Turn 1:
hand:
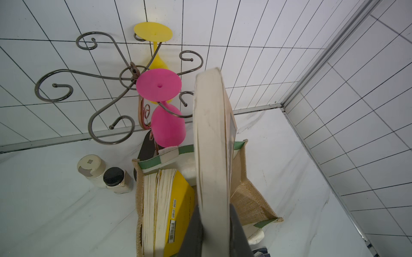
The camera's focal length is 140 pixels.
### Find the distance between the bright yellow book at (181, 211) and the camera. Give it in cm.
around 29.1 centimeters

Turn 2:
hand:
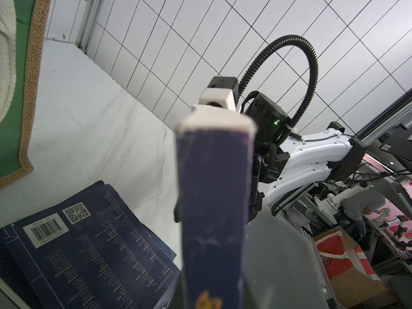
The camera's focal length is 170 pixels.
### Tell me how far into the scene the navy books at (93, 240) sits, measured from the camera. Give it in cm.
around 24.1 centimeters

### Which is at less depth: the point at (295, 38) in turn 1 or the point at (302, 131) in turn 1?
the point at (295, 38) in turn 1

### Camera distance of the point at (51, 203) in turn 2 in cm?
around 28.4 centimeters

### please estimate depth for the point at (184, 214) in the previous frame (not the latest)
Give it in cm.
around 29.8 centimeters

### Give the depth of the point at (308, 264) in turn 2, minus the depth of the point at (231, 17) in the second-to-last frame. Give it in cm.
28.9 centimeters

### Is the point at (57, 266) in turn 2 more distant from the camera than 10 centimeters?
yes

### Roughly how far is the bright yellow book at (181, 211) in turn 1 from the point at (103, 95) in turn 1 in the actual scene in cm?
around 37.9 centimeters

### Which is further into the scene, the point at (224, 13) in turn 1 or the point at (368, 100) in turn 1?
the point at (368, 100) in turn 1

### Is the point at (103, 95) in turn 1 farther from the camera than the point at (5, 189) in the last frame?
yes

